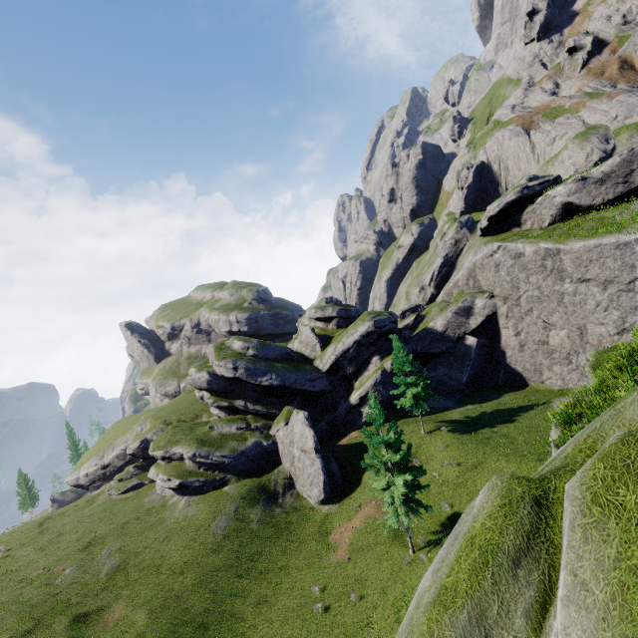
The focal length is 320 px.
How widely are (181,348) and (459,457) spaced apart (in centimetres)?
5877

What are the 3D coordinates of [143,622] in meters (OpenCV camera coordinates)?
(-12.13, 20.92, 21.98)

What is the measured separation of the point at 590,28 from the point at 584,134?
41417 mm

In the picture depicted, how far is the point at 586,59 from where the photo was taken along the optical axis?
59.5 meters

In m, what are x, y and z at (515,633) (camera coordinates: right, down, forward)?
(2.04, 3.25, 3.30)

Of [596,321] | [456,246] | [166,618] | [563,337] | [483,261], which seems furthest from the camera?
[456,246]

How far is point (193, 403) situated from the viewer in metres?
48.4

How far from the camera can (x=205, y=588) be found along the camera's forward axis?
2416 centimetres

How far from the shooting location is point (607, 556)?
2.88 metres

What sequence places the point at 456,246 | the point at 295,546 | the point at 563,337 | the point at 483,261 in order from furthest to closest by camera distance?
1. the point at 456,246
2. the point at 483,261
3. the point at 563,337
4. the point at 295,546

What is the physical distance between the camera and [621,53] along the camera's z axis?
5588 centimetres

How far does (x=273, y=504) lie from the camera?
3212 cm

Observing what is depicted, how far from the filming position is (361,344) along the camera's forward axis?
39531mm

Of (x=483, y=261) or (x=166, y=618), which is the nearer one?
(x=166, y=618)

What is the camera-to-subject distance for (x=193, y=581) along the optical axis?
2470 centimetres

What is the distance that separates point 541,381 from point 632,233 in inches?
709

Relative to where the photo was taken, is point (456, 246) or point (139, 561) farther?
point (456, 246)

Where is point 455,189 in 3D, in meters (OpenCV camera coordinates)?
(29.27, -27.77, 68.62)

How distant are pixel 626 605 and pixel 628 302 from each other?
114ft

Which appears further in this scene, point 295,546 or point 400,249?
point 400,249

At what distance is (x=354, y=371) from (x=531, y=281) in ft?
73.8

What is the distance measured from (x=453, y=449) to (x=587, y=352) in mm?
17003

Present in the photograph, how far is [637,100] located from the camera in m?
45.5
